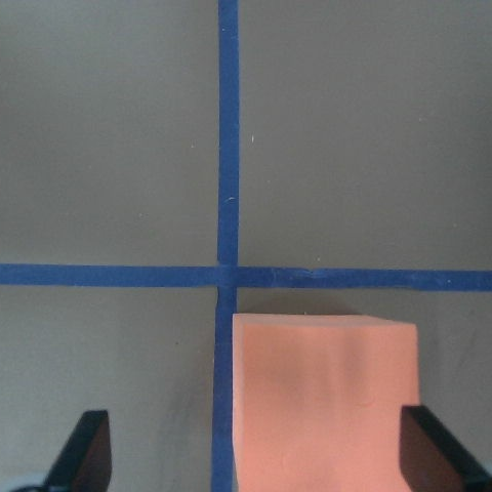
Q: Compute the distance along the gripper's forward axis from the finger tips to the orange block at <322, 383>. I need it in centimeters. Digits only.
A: 0.6
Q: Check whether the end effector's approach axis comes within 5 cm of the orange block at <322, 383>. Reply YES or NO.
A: YES
